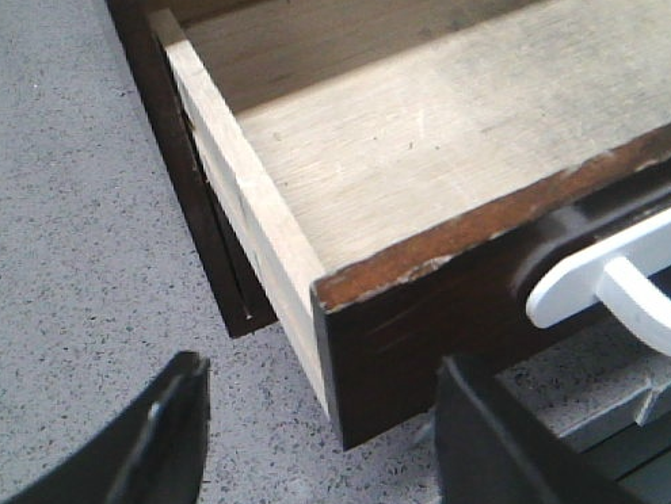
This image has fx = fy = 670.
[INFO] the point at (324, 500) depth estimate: 0.306 meters
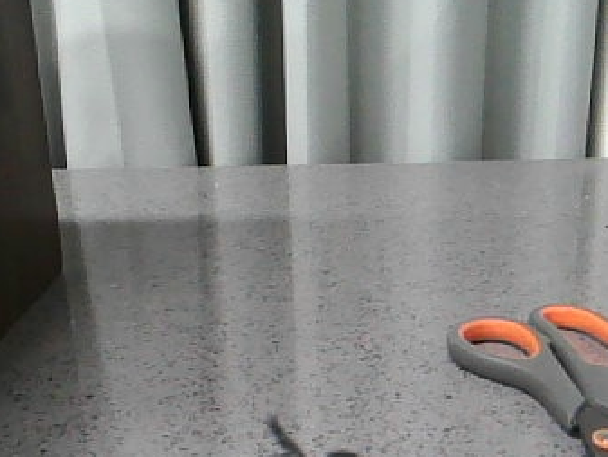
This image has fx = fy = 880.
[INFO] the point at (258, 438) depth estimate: 0.329 meters
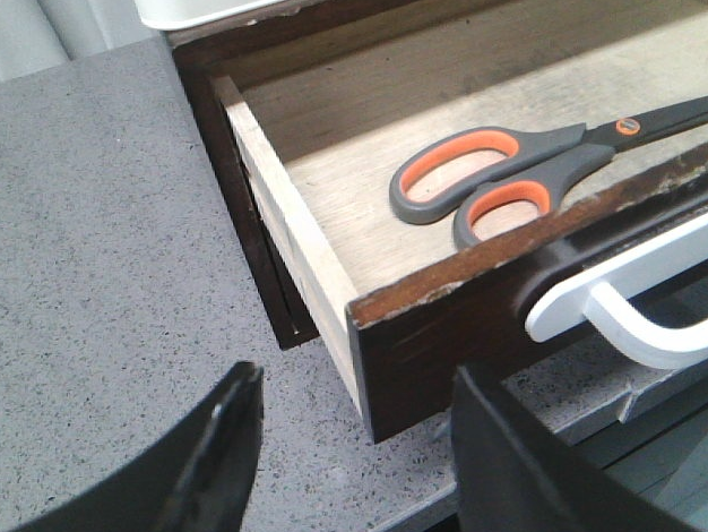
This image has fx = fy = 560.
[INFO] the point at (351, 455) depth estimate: 0.314 meters
